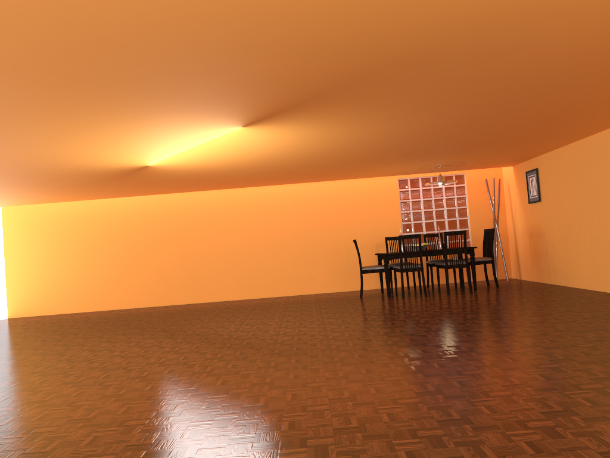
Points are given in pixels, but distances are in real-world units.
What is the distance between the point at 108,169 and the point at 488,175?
576 cm

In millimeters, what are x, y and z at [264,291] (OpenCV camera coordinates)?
(-635, 984, 8348)

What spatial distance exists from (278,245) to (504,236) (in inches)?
141

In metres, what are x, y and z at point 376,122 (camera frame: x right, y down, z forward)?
(0.59, -0.87, 4.33)

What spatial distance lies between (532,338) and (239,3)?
9.46ft

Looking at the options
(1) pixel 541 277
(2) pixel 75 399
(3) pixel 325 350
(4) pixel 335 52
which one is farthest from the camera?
(1) pixel 541 277

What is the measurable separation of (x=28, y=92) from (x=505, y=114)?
11.6ft

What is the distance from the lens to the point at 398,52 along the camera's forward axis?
2.76 meters

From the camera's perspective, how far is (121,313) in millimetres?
7686

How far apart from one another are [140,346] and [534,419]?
3425 mm

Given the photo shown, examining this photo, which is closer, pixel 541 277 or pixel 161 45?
pixel 161 45

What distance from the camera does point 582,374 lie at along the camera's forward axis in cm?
264

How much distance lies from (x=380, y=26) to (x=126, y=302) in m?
7.04

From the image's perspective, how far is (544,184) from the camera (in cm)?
698

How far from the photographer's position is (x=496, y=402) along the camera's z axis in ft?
7.57

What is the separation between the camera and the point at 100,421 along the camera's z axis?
2.50 m

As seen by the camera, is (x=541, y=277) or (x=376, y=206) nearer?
(x=541, y=277)

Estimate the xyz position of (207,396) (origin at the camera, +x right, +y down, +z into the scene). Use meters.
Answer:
(-0.51, 0.88, 2.79)

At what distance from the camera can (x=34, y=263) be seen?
8371 millimetres

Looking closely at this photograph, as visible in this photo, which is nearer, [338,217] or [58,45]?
[58,45]

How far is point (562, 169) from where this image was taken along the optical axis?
6490 millimetres

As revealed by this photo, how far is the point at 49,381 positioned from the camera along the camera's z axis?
11.3 feet

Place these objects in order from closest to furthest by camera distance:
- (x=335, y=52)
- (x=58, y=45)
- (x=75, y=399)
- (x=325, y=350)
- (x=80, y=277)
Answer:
(x=58, y=45), (x=335, y=52), (x=75, y=399), (x=325, y=350), (x=80, y=277)
